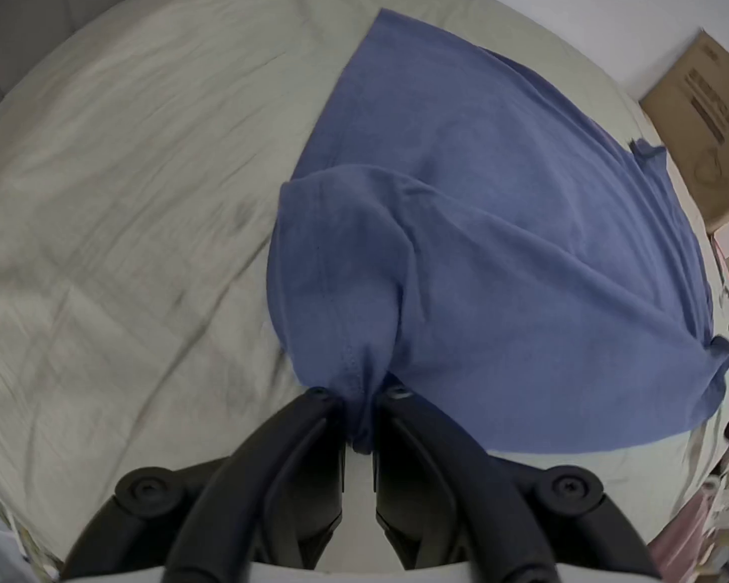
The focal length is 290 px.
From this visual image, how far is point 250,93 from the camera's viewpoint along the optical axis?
0.494ft

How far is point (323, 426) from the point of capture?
0.079 m

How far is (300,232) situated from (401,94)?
142mm

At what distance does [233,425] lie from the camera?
0.102 metres

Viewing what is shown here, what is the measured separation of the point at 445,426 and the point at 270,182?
133mm

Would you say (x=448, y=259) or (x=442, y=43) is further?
(x=442, y=43)

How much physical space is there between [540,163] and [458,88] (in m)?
0.095

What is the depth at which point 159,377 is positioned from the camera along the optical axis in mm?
99

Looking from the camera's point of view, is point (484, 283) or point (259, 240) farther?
point (484, 283)

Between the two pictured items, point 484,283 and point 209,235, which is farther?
point 484,283

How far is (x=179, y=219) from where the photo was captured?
0.391 feet

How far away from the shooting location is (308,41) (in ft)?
0.596

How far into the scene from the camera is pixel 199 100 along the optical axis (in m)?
0.141

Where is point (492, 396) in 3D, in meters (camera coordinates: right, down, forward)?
(0.070, 0.059, 0.142)

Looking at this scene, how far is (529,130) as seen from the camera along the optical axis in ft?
0.634

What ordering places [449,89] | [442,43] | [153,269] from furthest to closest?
1. [442,43]
2. [449,89]
3. [153,269]

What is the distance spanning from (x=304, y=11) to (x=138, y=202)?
0.279 metres

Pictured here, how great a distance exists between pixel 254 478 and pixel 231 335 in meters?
0.071

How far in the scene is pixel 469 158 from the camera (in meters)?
0.171

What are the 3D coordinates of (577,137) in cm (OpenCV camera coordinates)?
(22.3, -15.0, 21.1)

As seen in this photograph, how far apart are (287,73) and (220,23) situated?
5.47 inches

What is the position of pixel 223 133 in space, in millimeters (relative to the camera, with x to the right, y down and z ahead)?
(-84, -91, 138)

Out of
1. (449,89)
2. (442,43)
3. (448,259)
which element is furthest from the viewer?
(442,43)
